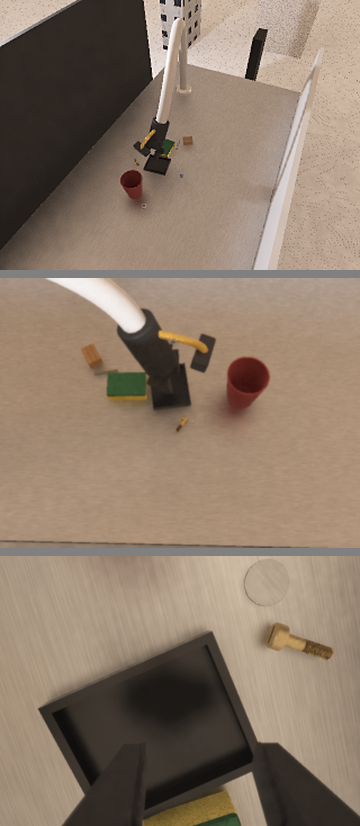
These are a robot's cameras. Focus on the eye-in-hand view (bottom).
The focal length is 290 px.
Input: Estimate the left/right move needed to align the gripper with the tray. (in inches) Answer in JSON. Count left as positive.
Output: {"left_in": 0.7}
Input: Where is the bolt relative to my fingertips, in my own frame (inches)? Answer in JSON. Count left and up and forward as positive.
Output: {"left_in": -2.0, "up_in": 0.7, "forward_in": 2.6}
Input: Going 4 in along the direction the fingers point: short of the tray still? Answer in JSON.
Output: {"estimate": false}
